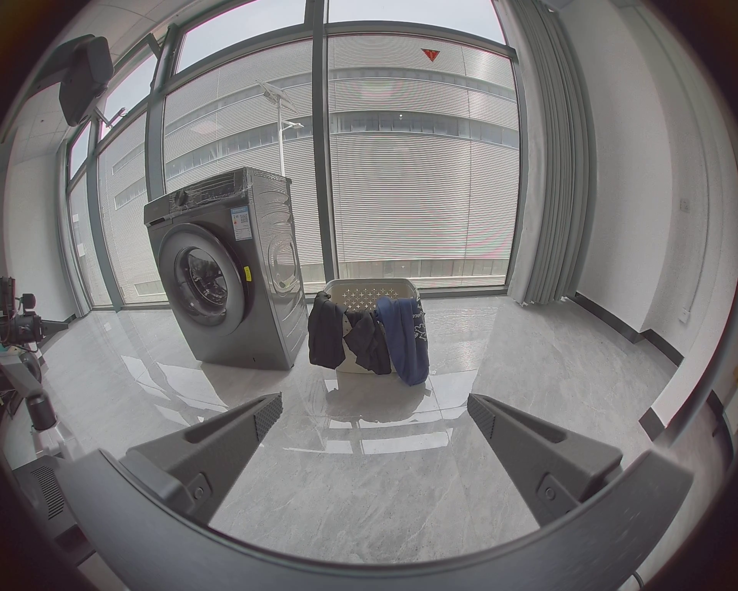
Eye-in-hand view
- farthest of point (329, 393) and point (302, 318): Point (302, 318).
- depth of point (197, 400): 65 centimeters.
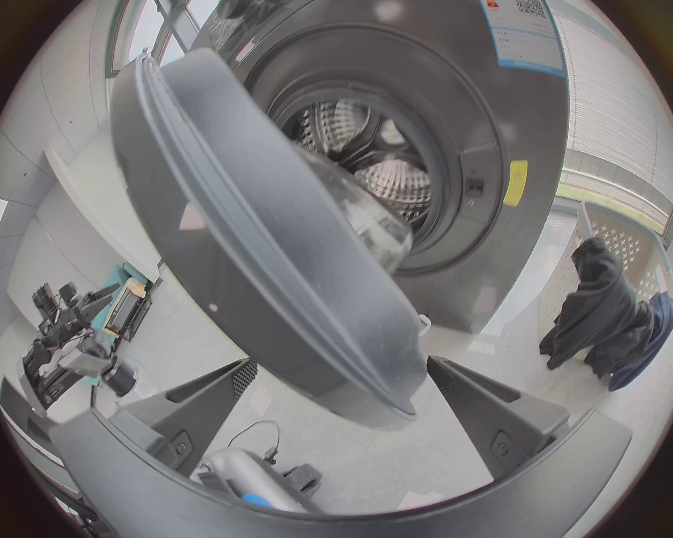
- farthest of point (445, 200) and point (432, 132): Point (445, 200).
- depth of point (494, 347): 40 centimeters.
